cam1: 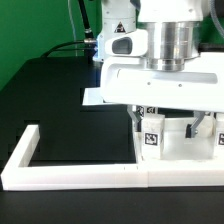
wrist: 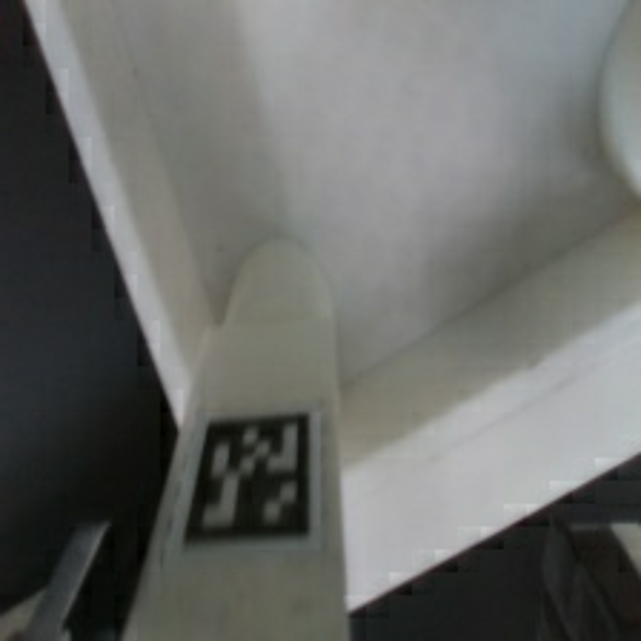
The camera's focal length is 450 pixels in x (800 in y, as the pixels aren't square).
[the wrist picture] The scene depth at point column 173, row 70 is 4.8 in.
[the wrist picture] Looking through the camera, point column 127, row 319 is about 5.6 in away.
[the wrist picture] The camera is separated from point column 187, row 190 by 5.1 in.
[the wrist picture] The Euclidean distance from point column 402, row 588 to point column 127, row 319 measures 4.3 in.
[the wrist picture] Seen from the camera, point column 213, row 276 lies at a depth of 5.4 in.
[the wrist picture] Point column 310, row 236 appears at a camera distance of 5.3 in.
